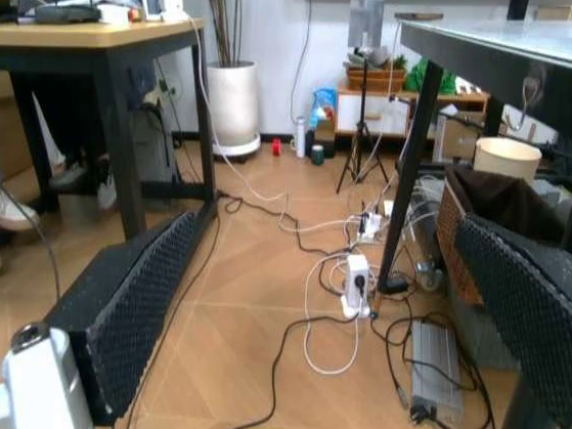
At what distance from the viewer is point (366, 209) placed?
5.848ft

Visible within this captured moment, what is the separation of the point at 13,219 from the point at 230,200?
0.960 metres

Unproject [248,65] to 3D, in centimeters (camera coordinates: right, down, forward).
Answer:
(-25.6, -76.9, 228.8)

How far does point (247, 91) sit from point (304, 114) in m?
0.534

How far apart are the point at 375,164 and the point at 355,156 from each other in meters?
0.233

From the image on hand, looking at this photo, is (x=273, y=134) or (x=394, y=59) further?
(x=273, y=134)

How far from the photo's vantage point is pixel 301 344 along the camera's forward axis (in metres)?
1.105

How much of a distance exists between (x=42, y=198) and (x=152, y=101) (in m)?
0.678

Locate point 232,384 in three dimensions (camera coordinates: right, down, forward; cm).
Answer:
(-15.8, 38.2, 99.4)

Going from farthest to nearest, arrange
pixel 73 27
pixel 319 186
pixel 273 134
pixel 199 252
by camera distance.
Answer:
pixel 273 134 → pixel 319 186 → pixel 199 252 → pixel 73 27

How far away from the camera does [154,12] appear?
1.246m

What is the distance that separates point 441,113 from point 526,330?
2153 mm

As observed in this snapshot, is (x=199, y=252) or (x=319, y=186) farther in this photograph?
(x=319, y=186)

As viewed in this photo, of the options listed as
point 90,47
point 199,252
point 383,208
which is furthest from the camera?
point 383,208

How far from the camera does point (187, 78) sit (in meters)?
2.558

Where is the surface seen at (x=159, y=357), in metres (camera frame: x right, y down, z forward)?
(-0.407, 0.346, 1.074)

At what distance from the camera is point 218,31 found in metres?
2.147

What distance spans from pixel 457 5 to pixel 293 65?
116.8 centimetres

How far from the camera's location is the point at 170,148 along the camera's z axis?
1767mm

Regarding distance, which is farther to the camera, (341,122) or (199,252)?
(341,122)

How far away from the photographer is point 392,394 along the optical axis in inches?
37.67

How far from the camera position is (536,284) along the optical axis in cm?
8.4

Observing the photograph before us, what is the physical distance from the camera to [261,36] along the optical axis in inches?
95.31
